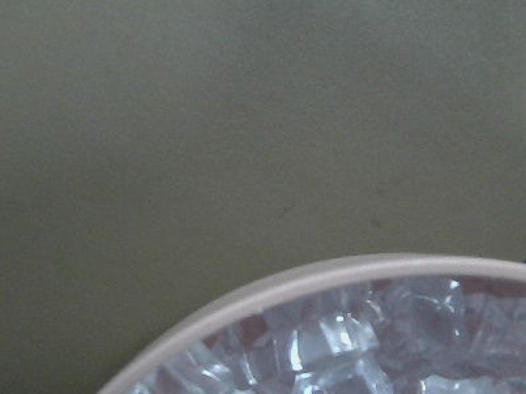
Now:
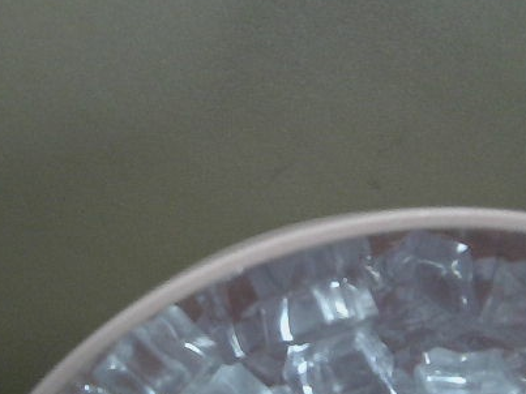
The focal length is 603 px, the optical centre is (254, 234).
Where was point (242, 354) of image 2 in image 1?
[254, 381]
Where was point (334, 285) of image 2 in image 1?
[339, 319]
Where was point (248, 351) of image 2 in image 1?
[260, 379]
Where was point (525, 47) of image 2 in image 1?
[512, 98]
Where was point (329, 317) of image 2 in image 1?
[335, 349]
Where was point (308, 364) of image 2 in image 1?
[314, 387]
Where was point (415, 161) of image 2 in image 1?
[412, 201]
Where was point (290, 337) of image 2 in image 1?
[299, 367]
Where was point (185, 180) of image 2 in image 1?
[199, 218]
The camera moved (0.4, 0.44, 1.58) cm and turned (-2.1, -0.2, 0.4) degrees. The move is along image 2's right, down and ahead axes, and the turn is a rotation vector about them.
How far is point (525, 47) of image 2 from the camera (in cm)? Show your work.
Match in image 1: (512, 98)
Lens distortion: small
With the camera's turn undone = (512, 98) rotated by (2.1, 0.2, -0.4) degrees = (516, 73)
Shift in y = 73 - 47 = 26 px
Pixels from centre = 73 - 234 = -161 px
Depth = (focal length * move down - pixels from centre * move ahead) / shift = (603 * 0.44 - (-161) * 1.58) / 26 = (265.32 - (-254.38)) / 26 = 519.7 / 26 = 20.0 cm
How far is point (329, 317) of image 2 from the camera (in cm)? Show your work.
Match in image 1: (335, 349)
Lens distortion: small
With the camera's turn undone = (335, 349) rotated by (2.1, 0.2, -0.4) degrees = (337, 326)
Shift in y = 326 - 317 = 9 px, too small to triangulate
Depth by eye: about 17.1 cm
